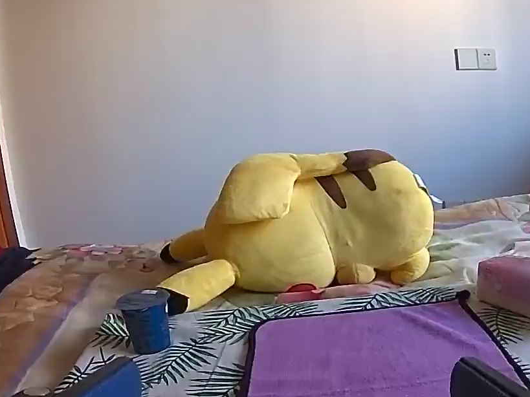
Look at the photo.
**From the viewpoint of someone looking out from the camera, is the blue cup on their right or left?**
Left

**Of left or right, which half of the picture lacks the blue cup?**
Right

